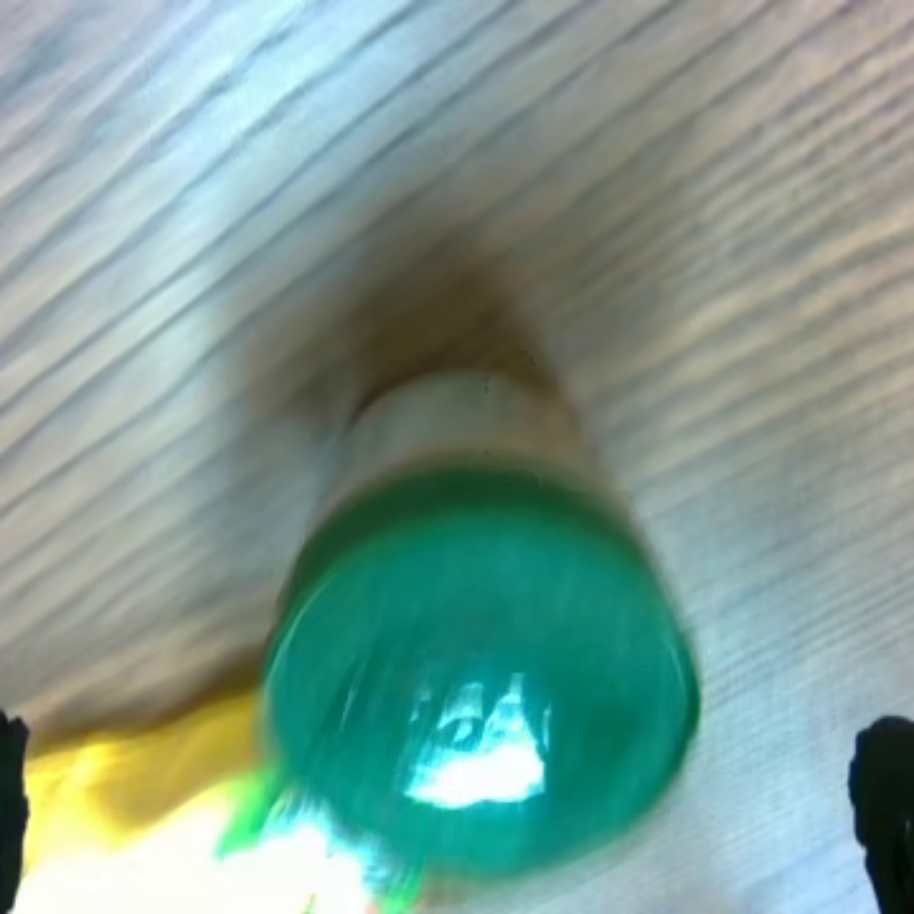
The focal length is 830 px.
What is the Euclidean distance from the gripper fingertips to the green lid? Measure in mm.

around 16 millimeters

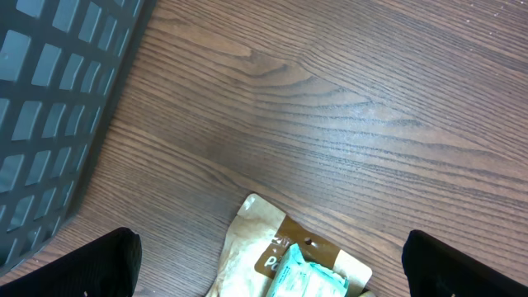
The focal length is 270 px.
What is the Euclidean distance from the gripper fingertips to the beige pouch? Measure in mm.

around 179 millimeters

